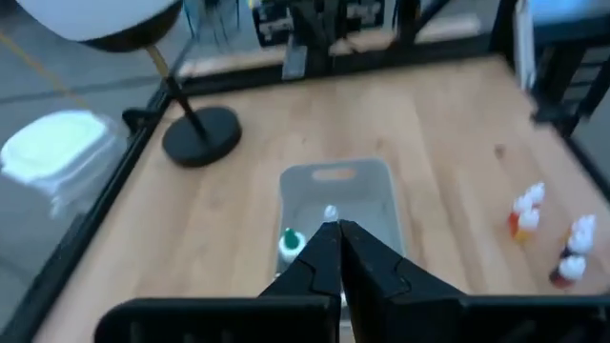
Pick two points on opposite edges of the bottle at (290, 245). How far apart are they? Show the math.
True size ≈ 3.0 cm
Opposite edges: (282, 259), (298, 232)
Apparent size = √((298 − 282)² + (259 − 232)²) = 31 px
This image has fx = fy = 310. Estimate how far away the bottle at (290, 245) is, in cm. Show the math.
Depth = focal length × true size ÷ apparent size = 310 × 3.0 ÷ 31 = 30.0 cm
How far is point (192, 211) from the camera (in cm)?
49.4
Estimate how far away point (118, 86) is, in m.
2.682
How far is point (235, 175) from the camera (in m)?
0.532
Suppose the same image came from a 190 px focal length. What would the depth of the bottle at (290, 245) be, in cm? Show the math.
Depth = focal length × true size ÷ apparent size = 190 × 3.0 ÷ 31 = 18.4 cm
